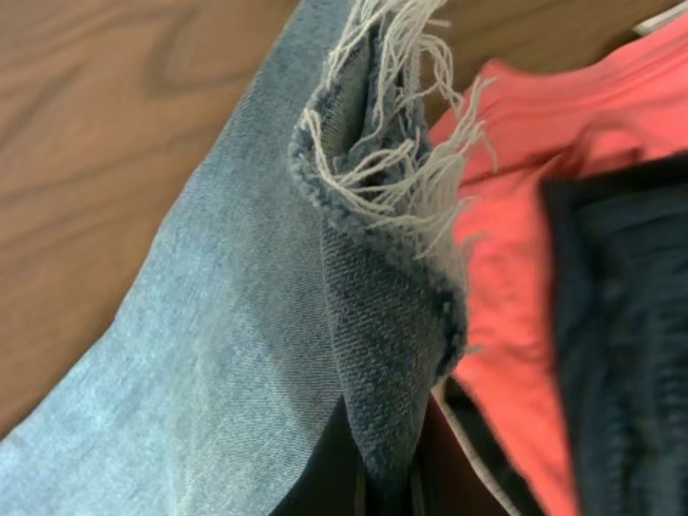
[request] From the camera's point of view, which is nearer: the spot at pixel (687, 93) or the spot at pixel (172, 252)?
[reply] Closer: the spot at pixel (687, 93)
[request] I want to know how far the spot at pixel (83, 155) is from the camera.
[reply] Somewhere near 27.0 cm.
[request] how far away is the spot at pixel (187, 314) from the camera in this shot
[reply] Roughly 25.8 cm from the viewpoint.
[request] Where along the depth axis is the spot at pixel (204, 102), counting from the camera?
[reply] It's 25.7 cm away.
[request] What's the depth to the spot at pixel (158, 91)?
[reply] About 26.2 cm from the camera.
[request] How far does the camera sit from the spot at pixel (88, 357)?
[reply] The depth is 26.7 cm.
